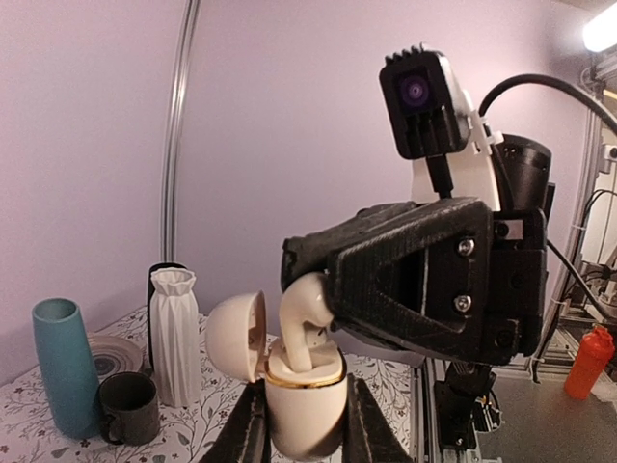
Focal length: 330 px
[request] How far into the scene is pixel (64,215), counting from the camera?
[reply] around 53.2 centimeters
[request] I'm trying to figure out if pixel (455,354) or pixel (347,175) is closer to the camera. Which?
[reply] pixel (455,354)
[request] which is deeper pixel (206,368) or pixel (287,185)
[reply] pixel (287,185)
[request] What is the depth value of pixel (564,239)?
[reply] around 59.8 centimeters
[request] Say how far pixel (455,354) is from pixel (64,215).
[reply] around 68.6 centimeters
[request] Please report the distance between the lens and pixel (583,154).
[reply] around 55.2 centimeters
